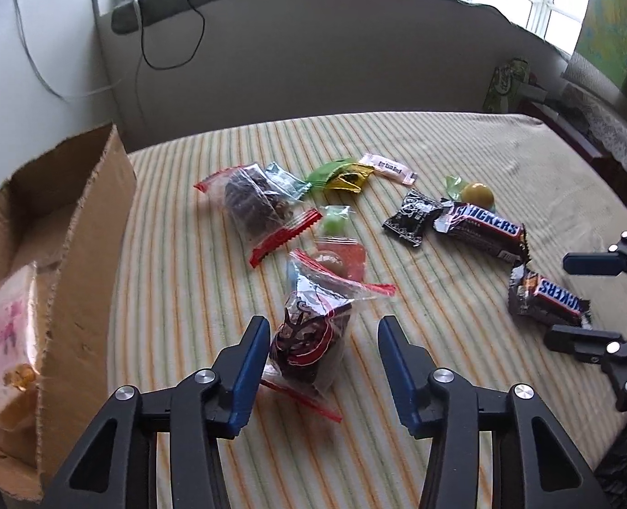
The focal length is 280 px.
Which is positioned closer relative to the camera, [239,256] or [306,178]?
[239,256]

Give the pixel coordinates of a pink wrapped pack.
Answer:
[3,349]

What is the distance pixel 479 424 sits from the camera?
0.197 feet

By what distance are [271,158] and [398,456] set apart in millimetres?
232

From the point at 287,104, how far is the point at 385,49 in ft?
0.949

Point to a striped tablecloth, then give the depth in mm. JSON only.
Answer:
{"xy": [202, 285], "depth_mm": 159}

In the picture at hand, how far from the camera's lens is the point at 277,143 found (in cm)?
24.4

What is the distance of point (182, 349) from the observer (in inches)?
5.30

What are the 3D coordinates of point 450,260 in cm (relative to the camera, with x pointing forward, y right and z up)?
(17.3, 9.2, -0.4)

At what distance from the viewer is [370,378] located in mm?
129

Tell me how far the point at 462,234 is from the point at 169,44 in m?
0.641

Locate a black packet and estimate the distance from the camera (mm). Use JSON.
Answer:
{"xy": [412, 219], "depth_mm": 183}

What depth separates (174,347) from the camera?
0.442 feet

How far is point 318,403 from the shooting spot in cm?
12.0

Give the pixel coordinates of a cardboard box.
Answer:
(79, 267)

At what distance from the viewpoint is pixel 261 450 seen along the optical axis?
10.6cm

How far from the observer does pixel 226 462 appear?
0.101m

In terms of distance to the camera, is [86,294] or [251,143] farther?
[251,143]

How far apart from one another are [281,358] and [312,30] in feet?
2.137

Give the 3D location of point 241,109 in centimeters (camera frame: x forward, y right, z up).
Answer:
(59.4, -17.5, 34.7)

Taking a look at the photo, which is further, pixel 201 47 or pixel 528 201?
pixel 201 47
